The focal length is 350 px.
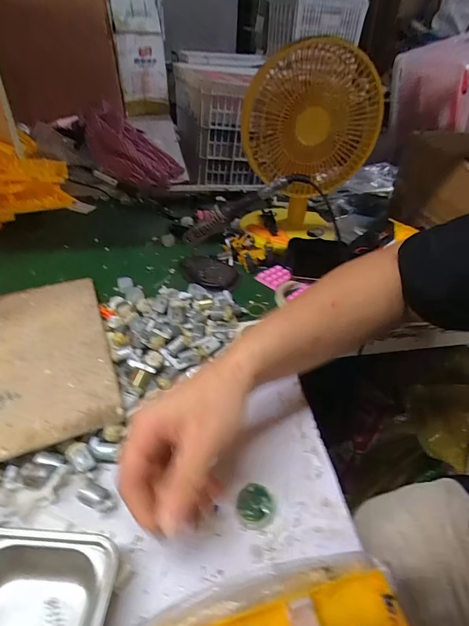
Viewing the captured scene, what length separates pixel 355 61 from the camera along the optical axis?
0.505 metres

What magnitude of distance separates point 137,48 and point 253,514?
144.4cm

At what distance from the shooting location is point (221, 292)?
0.529 metres

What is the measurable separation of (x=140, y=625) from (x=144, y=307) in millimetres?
317

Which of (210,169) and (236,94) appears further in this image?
(210,169)

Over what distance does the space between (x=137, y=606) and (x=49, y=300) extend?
385mm

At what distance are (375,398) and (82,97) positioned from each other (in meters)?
1.119

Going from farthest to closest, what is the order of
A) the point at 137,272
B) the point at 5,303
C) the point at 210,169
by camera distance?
the point at 210,169 → the point at 137,272 → the point at 5,303

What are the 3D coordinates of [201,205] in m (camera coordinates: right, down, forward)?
(-0.077, -0.250, 0.810)

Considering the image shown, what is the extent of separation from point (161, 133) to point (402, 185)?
2.442ft

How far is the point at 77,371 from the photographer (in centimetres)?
38.8

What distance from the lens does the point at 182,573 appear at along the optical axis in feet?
0.909

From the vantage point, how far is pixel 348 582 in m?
0.244

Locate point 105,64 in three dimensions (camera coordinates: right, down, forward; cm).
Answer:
(-34.0, -65.4, 91.5)

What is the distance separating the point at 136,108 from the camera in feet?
4.562

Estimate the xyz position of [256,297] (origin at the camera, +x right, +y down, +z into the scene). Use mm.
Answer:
(35, -25, 550)

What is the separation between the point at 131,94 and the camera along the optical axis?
4.412ft

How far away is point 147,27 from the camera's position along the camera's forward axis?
1.185 meters

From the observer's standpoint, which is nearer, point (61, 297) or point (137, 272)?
point (61, 297)

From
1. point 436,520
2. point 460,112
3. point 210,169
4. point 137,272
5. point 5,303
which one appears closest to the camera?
point 436,520

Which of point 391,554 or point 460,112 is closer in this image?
point 391,554

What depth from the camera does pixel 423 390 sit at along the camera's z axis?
2.159ft

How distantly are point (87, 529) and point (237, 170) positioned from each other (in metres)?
1.446
